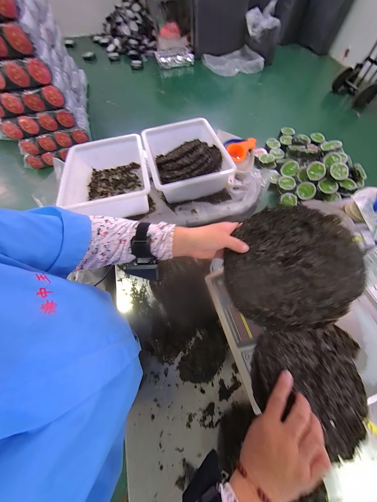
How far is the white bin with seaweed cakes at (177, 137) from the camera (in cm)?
64.3
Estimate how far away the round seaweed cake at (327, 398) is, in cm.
27.7
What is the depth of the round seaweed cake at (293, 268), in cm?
27.2
